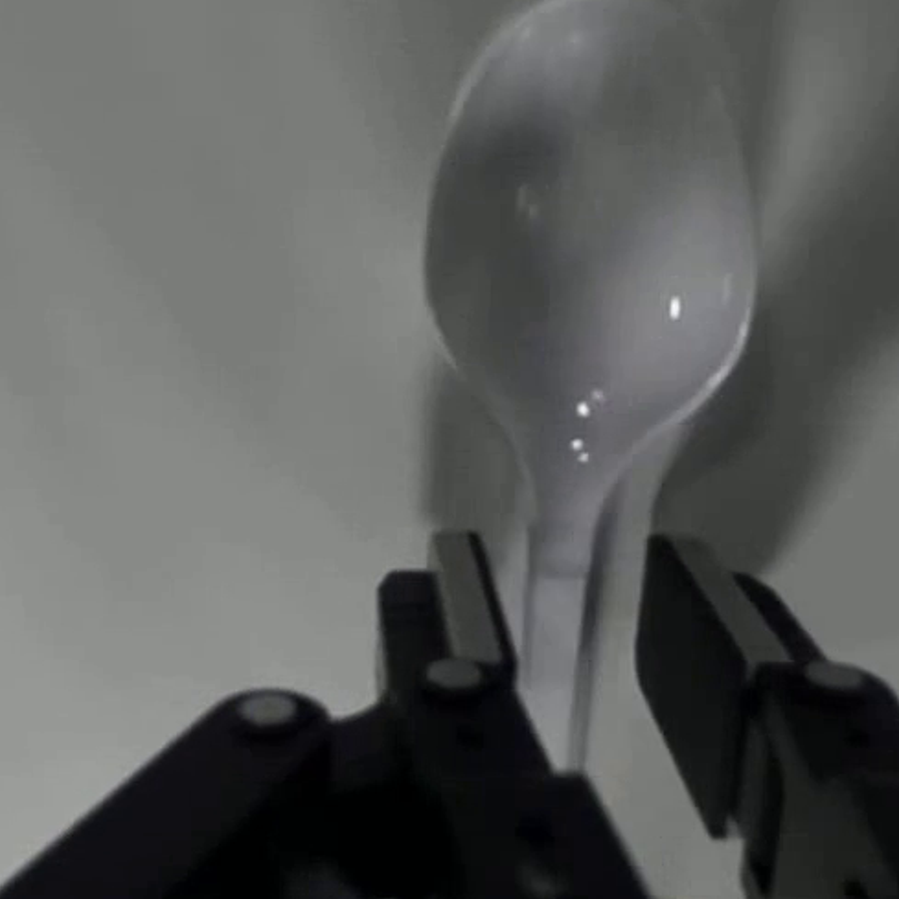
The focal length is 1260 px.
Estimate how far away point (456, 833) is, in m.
0.097
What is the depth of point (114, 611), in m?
0.182
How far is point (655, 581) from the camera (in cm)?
15.8
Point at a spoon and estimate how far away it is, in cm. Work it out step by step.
Position in the image: (587, 269)
Opposite edges: (481, 397), (744, 344)
Span in the image = √((744 - 481)² + (397 - 344)²) = 268 px
Physical span ≈ 3.3 cm
Distance from the camera = focal length × physical span / span in the image = 1260 × 3.3 / 268 = 15.5 cm
